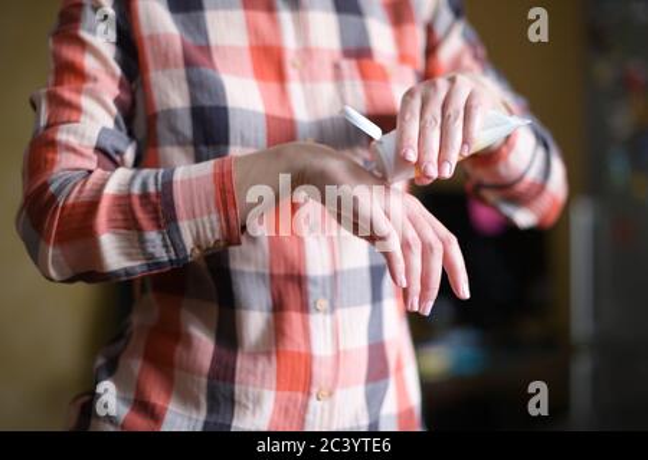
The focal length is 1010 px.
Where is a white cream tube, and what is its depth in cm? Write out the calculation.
Location: (405, 167)
Edges: (372, 148), (530, 122)
Size in pixels = √((530 - 372)² + (148 - 122)²) = 160 px
True size ≈ 13.0 cm
Distance from the camera = focal length × true size / size in pixels = 1010 × 13.0 / 160 = 82.1 cm
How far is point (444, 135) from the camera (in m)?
0.820
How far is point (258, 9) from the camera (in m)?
0.967
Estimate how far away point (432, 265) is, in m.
0.810
